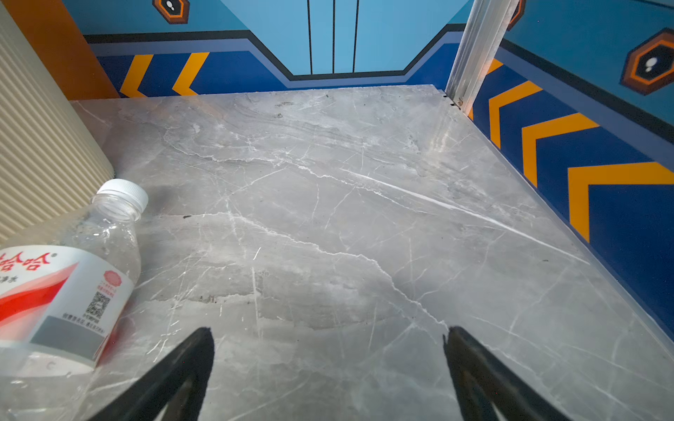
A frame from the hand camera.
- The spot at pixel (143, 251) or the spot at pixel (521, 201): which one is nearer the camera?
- the spot at pixel (143, 251)
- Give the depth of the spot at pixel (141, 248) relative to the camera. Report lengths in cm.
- approximately 20.4 centimeters
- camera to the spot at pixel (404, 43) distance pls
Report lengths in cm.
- approximately 38.9 centimeters
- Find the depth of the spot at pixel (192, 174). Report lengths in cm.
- approximately 26.4 centimeters
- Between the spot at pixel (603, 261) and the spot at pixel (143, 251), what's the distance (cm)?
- approximately 45.1 centimeters
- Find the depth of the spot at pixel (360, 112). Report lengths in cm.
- approximately 35.3 centimeters
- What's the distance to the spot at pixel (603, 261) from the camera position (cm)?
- approximately 24.9 centimeters
